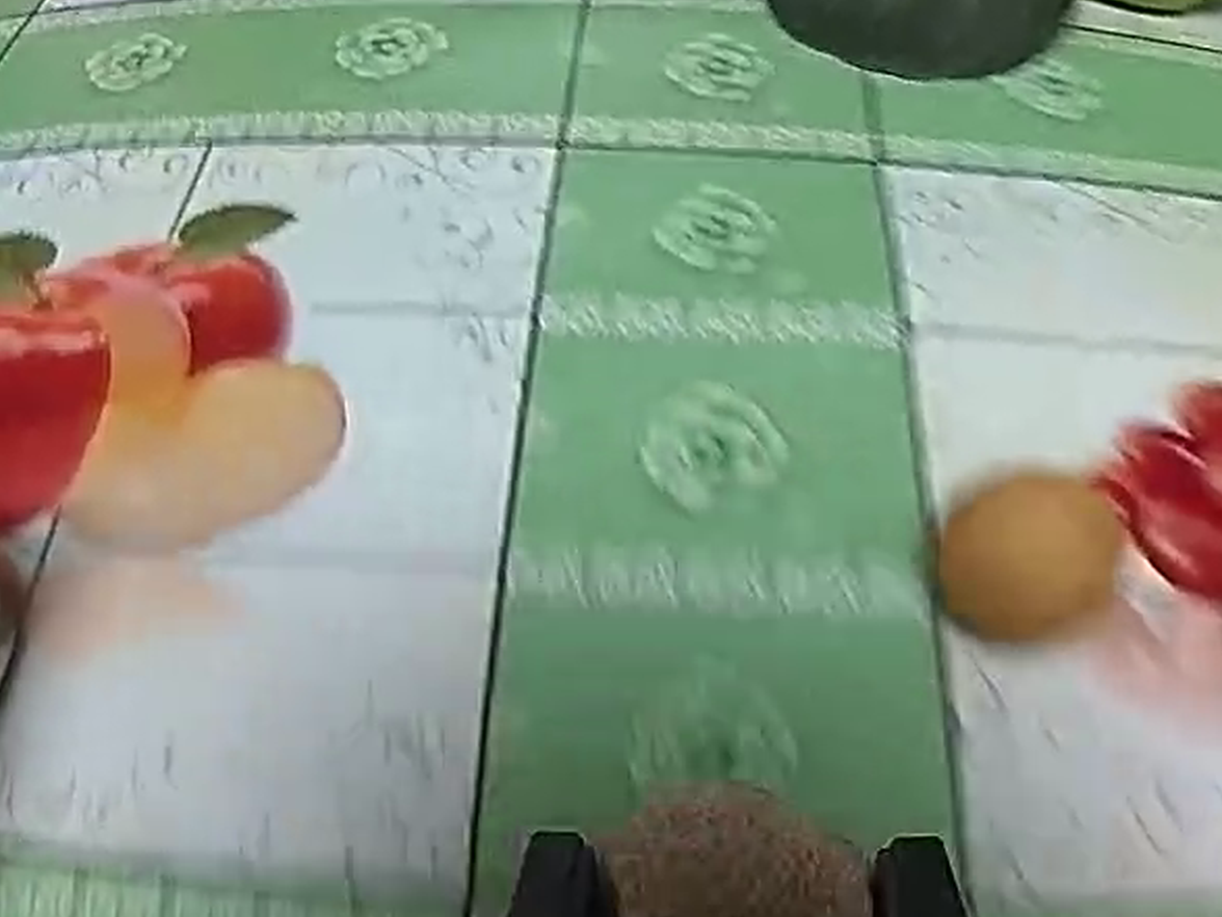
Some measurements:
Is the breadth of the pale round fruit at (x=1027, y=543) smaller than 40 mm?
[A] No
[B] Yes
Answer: B
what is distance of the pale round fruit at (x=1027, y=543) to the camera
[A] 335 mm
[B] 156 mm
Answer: B
